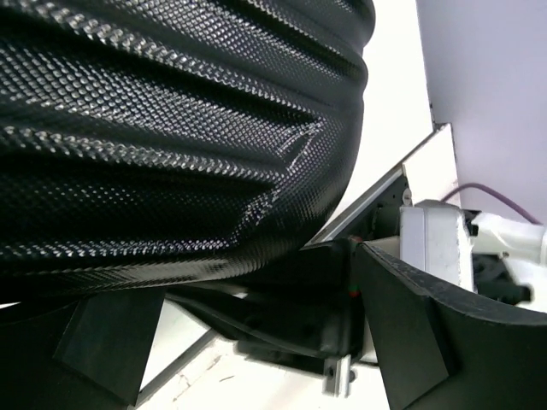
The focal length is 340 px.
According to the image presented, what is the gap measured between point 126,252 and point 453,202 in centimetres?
74.7

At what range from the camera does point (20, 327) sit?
0.06 m

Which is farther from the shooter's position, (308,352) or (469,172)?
(469,172)

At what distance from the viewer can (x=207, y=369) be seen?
338mm

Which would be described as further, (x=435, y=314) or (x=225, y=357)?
(x=225, y=357)

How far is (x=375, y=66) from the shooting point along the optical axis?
0.49m

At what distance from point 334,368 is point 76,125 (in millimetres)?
156

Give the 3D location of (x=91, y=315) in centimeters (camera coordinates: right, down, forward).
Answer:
(-4.8, 2.8, 8.6)

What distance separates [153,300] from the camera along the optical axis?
0.13 meters

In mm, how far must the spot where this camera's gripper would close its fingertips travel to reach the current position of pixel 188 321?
211

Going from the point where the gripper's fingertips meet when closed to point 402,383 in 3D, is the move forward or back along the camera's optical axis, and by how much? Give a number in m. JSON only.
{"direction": "back", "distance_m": 0.053}

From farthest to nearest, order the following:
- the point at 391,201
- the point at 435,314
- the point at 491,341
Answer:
the point at 391,201, the point at 435,314, the point at 491,341

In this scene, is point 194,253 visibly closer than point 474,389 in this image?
No

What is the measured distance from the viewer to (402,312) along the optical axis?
0.311 feet

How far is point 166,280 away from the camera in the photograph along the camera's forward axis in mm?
91

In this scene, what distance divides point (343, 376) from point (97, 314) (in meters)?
0.13

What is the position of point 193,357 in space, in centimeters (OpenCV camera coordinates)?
(-8.0, 15.0, 32.7)

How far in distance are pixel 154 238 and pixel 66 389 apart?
0.04 metres

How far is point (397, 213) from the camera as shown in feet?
1.66

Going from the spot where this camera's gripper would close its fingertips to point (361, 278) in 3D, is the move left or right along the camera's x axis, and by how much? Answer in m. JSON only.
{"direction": "right", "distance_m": 0.043}

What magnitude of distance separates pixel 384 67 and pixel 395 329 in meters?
0.50

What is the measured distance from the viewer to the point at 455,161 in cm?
68.4

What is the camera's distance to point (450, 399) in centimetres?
7.3

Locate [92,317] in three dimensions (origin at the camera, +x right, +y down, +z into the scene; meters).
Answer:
(-0.048, 0.029, 0.087)

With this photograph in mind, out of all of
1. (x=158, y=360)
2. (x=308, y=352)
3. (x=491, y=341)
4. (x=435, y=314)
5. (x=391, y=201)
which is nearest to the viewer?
(x=491, y=341)

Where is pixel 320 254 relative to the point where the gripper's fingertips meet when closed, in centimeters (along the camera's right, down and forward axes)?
(3.2, 1.0, 3.6)
